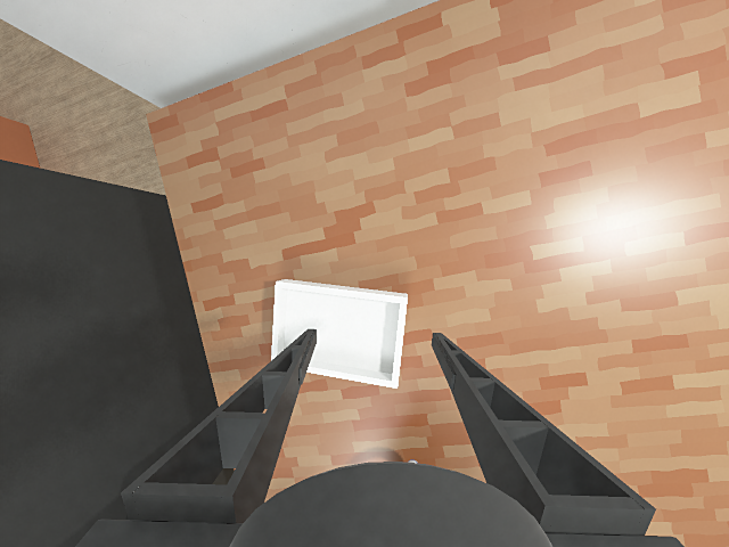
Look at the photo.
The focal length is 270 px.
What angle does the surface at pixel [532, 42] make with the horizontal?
0 deg
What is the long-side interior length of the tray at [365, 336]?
11.2 centimeters
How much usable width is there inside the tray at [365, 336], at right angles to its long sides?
7.1 centimeters
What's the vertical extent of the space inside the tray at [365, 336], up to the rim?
1.4 centimeters
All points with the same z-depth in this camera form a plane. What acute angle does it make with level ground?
12 deg
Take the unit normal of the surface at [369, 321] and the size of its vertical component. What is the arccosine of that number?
0 deg
